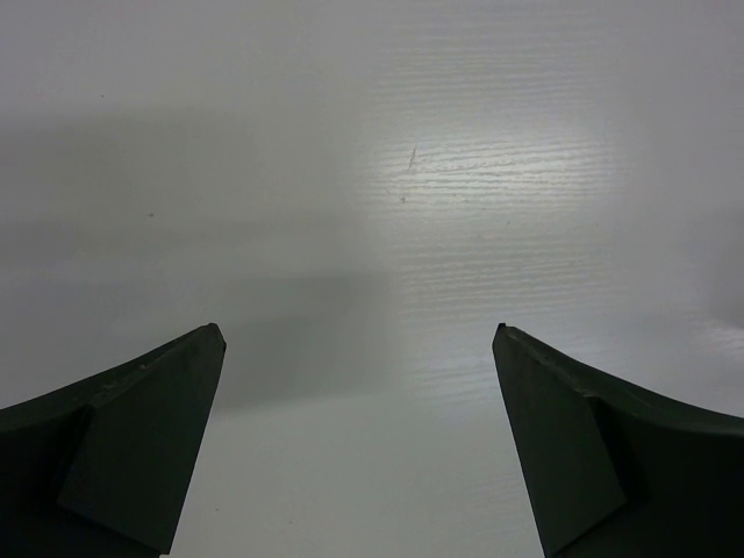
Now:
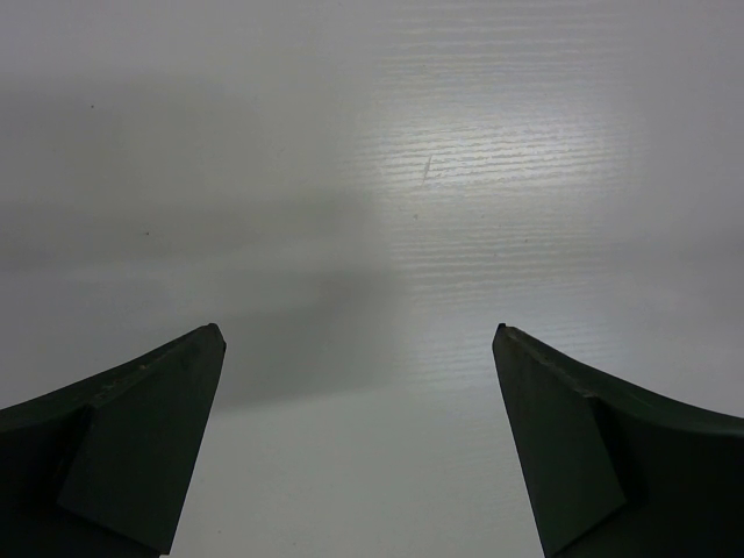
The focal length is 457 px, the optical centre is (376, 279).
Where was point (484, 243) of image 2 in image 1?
[477, 246]
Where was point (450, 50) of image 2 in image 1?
[441, 54]
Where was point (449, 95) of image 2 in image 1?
[440, 98]
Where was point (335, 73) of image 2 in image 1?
[326, 76]
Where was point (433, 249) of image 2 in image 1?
[425, 252]
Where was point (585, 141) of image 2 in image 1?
[578, 144]
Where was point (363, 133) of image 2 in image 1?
[354, 135]
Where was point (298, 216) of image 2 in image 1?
[289, 218]
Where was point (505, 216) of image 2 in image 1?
[498, 219]
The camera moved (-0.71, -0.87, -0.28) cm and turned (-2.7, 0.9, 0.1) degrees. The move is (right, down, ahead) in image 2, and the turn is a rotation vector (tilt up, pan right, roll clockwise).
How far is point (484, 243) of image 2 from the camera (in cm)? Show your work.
Match in image 1: (477, 246)
Lens distortion: small
Corrected for the turn = (477, 246) rotated by (2.7, -0.9, -0.1) degrees = (470, 224)
Shift in y = 224 - 243 = -19 px
Pixels from centre = 224 - 279 = -55 px
Depth = (focal length × move down - pixels from centre × move ahead) / shift = (457 × (-0.87) - (-55) × (-0.28)) / (-19) = (-397.59 - 15.4) / (-19) = -412.99 / (-19) = 21.7 cm
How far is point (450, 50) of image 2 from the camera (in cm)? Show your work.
Match in image 1: (441, 54)
Lens distortion: small
Corrected for the turn = (441, 54) rotated by (2.7, -0.9, -0.1) degrees = (435, 27)
Shift in y = 27 - 50 = -23 px
Pixels from centre = 27 - 279 = -252 px
Depth = (focal length × move down - pixels from centre × move ahead) / shift = (457 × (-0.87) - (-252) × (-0.28)) / (-23) = (-397.59 - 70.56) / (-23) = -468.15 / (-23) = 20.4 cm
